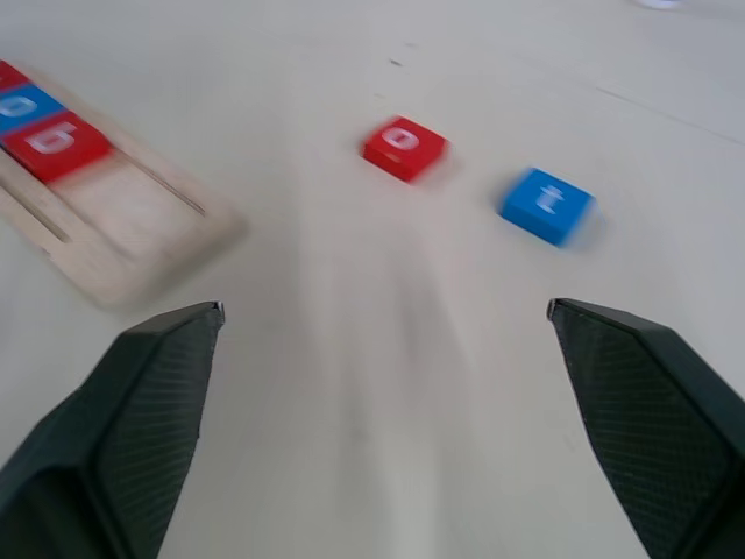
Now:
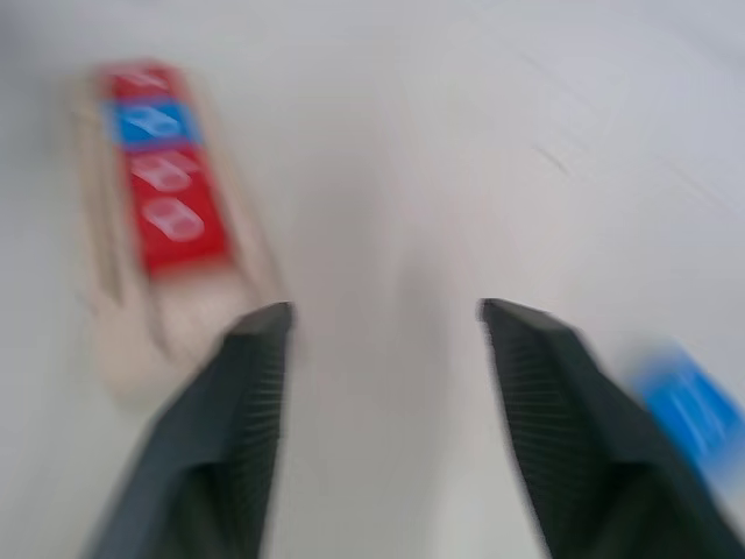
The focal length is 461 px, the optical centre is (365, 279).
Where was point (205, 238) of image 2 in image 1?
moved
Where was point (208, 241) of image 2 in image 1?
moved
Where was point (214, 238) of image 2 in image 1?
moved
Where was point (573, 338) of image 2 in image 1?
on the gripper
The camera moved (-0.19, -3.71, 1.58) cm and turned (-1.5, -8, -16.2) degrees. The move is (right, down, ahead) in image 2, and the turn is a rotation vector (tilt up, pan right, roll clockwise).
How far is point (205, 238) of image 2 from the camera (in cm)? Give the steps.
Same point in image 1: it moved, so can't triangulate
Depth ≈ 14.4 cm
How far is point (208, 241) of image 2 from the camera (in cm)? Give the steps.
Same point in image 1: it moved, so can't triangulate
Depth ≈ 14.4 cm
